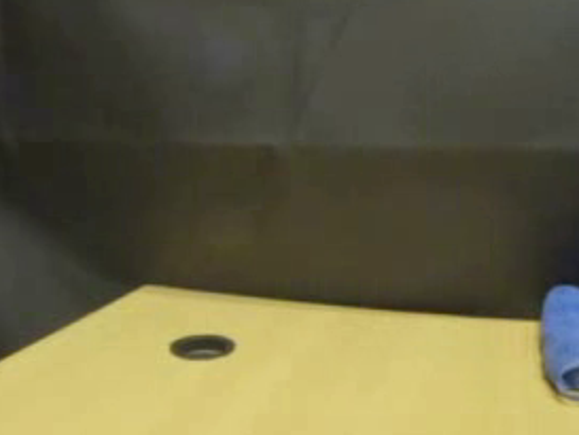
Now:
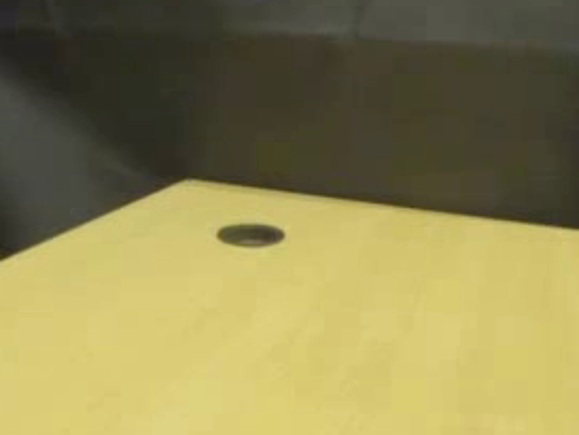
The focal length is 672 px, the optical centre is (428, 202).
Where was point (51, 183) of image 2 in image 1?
[17, 291]
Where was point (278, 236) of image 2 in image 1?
[230, 346]
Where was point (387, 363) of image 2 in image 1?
out of view
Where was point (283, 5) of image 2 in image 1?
[222, 111]
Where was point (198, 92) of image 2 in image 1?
[148, 198]
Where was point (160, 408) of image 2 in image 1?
out of view
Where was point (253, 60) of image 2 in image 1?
[198, 166]
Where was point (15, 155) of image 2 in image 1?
out of view
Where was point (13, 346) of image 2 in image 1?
out of view
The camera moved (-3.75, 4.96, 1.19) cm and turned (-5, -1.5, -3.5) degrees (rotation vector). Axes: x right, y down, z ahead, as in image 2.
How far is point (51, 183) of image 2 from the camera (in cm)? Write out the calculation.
In image 1: (17, 291)
Lens distortion: too large to triangulate
Depth by eye ≈ 69.3 cm
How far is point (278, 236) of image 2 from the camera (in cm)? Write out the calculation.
In image 1: (230, 346)
Lens distortion: too large to triangulate
Depth by eye ≈ 58.1 cm
